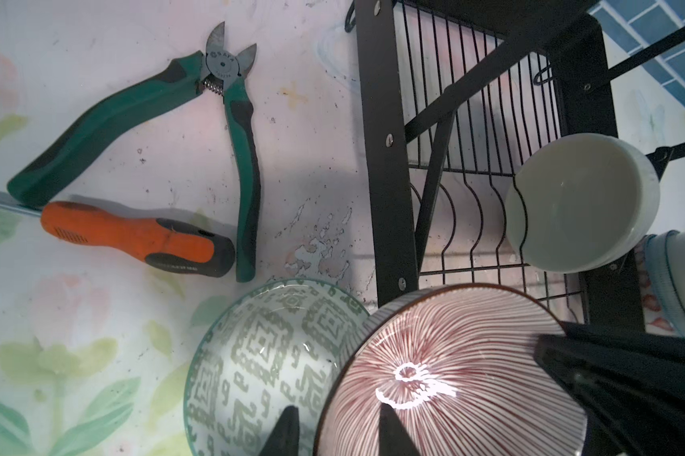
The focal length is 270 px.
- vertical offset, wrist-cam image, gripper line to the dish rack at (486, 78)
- up by 103 mm
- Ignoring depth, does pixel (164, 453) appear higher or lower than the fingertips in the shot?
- lower
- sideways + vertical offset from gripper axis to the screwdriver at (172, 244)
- left by 95 mm, up by 24 mm
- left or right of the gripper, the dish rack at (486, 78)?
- right
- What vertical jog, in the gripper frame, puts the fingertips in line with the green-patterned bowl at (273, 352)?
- down by 56 mm
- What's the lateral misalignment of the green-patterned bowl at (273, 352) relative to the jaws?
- left by 44 mm
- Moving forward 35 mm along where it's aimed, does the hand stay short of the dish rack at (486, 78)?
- yes
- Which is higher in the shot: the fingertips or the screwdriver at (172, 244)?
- the screwdriver at (172, 244)
